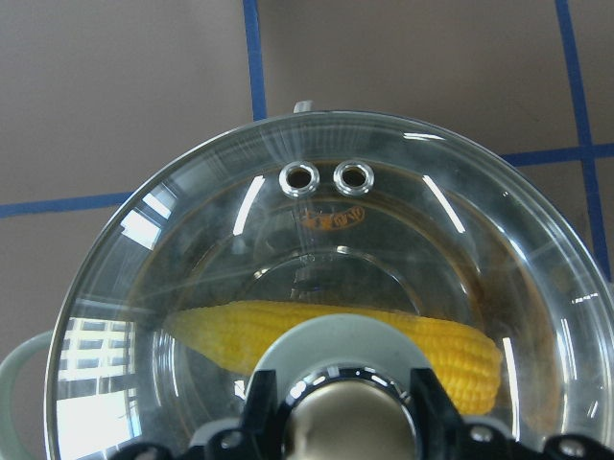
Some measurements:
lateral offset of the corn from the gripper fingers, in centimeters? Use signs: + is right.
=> -5.2
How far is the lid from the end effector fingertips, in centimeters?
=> 10.8
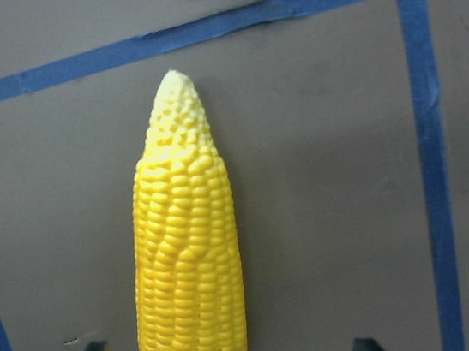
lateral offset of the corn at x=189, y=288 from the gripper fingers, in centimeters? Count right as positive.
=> -1.5
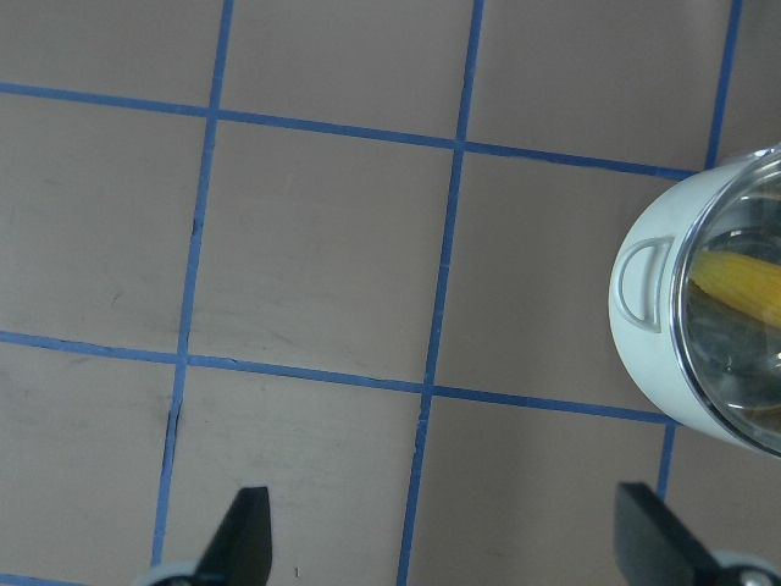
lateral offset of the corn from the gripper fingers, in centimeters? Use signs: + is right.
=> +27.0
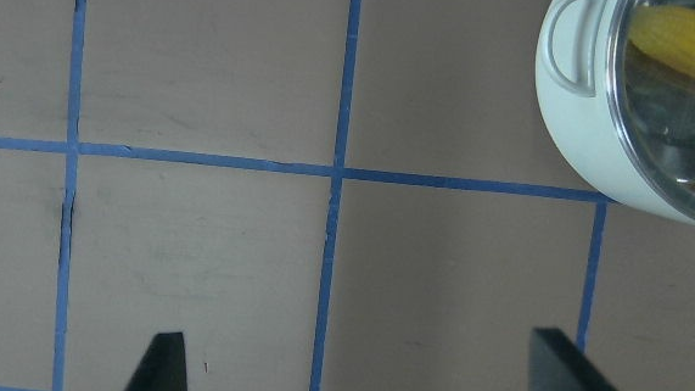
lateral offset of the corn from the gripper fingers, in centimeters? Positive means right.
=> +24.6
